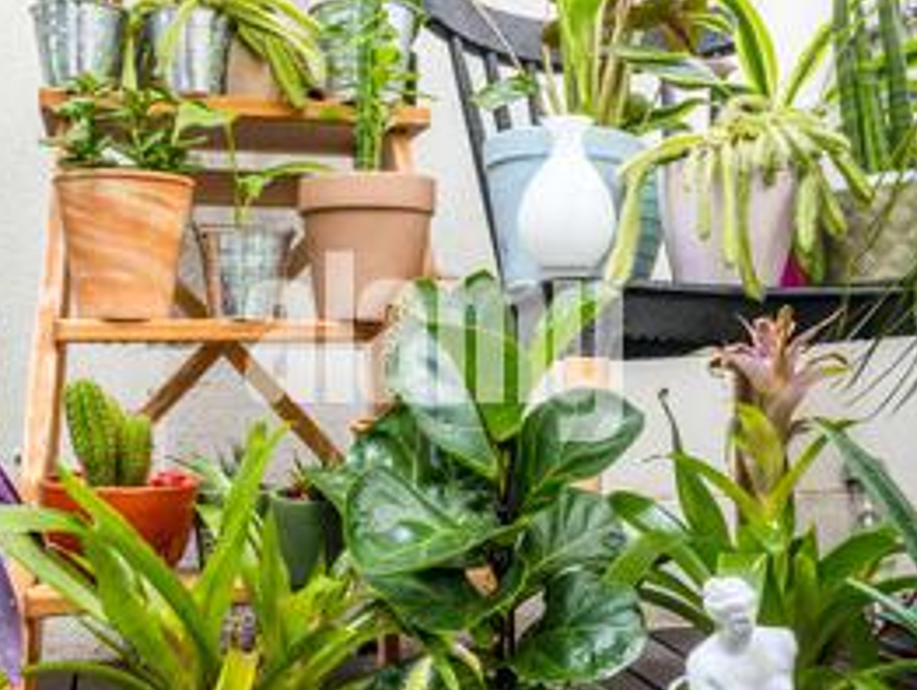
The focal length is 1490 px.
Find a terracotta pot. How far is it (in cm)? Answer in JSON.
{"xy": [141, 513], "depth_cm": 172.3}
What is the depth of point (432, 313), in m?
1.456
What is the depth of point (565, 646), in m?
1.417
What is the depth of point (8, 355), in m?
2.495
